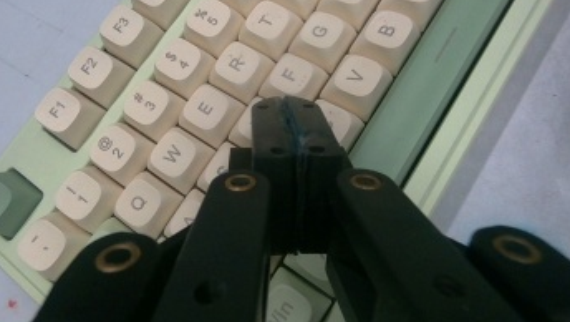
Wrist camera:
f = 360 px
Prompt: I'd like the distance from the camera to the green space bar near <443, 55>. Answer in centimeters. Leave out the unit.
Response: 11.3

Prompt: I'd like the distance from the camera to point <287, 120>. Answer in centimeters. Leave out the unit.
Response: 9.7

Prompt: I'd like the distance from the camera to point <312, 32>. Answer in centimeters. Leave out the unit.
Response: 12.2

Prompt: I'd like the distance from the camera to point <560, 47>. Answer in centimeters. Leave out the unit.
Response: 13.5

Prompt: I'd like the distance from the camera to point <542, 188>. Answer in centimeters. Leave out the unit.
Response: 12.4

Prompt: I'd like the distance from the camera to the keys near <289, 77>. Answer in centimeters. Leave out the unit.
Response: 11.8

